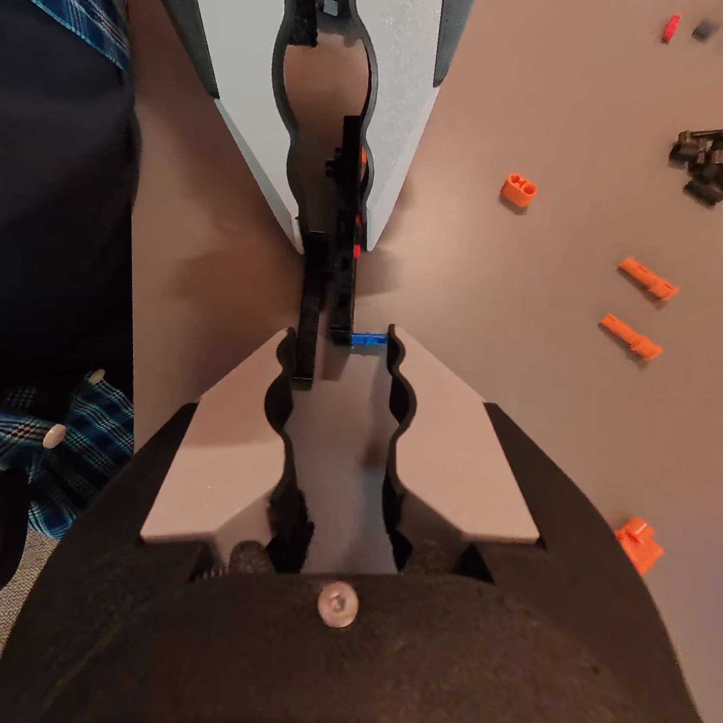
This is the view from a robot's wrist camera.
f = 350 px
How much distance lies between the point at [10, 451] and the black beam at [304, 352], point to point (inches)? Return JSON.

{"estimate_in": 5}

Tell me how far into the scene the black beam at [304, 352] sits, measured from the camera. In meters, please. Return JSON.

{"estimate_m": 0.15}

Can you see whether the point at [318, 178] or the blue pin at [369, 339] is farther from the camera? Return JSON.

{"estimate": "point at [318, 178]"}

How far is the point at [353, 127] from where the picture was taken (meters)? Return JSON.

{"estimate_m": 0.16}

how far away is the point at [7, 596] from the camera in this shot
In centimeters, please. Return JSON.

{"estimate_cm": 74}

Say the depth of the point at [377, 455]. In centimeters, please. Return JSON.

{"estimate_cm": 15}

